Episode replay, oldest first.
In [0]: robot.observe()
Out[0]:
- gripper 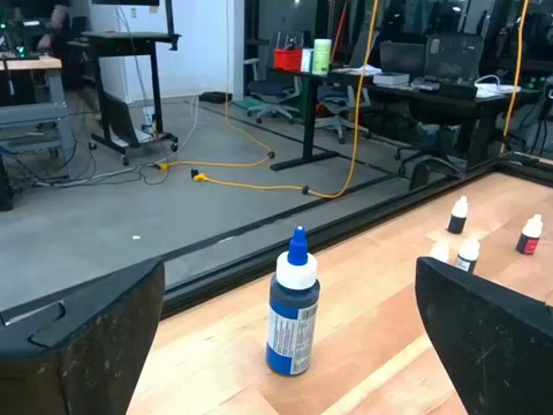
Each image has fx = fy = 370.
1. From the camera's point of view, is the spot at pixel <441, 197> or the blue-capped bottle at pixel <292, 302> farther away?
spot at pixel <441, 197>
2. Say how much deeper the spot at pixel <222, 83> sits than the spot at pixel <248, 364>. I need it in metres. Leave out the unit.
4.4
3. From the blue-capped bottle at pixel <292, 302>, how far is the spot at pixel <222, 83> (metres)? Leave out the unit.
4.8
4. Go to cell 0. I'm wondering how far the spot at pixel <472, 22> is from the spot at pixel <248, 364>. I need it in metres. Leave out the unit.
3.8
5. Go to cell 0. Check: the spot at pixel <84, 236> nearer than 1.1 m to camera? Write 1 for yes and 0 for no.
0
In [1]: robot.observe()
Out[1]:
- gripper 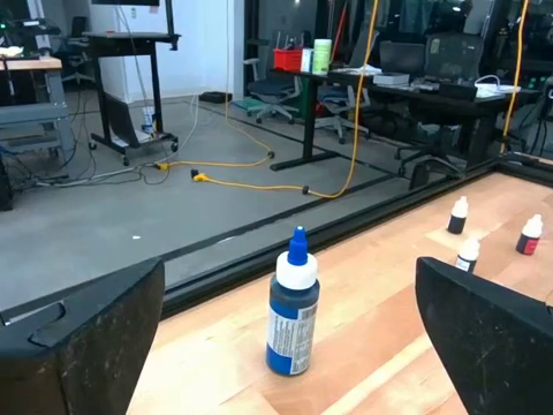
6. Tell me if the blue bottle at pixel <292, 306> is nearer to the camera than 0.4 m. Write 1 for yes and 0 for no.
1
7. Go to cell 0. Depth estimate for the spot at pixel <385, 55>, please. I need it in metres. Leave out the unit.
2.6
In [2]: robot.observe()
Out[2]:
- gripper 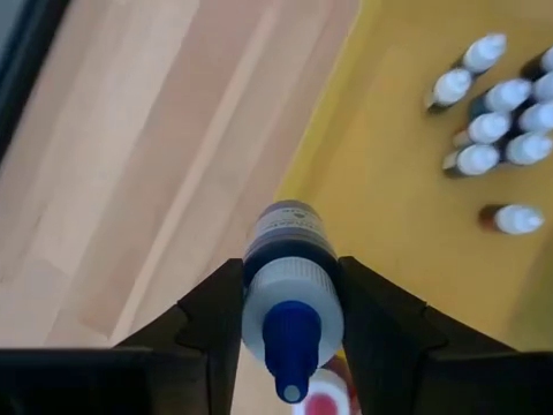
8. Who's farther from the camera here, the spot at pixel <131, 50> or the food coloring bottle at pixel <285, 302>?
spot at pixel <131, 50>
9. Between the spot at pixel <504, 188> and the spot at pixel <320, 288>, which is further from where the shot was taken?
spot at pixel <504, 188>
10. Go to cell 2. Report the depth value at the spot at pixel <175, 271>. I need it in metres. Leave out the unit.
0.3
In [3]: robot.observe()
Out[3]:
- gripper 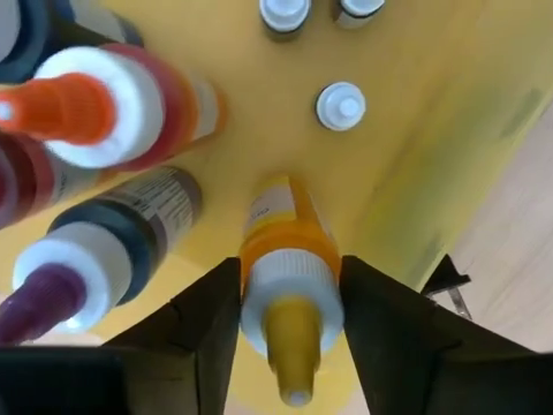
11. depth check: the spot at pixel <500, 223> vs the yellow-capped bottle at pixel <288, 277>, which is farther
spot at pixel <500, 223>
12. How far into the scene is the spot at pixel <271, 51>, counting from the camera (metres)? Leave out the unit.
0.2
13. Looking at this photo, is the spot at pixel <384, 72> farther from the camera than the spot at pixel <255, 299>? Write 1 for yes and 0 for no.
1
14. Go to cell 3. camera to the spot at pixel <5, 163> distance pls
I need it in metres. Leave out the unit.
0.1
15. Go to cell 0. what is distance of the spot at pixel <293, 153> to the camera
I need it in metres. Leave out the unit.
3.3
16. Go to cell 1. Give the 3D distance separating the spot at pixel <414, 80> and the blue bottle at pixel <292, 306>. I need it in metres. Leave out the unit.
2.4
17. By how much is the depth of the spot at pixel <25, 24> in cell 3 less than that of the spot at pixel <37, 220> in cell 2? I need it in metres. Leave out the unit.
0.2
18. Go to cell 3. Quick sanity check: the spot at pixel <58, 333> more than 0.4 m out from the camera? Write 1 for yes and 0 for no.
0
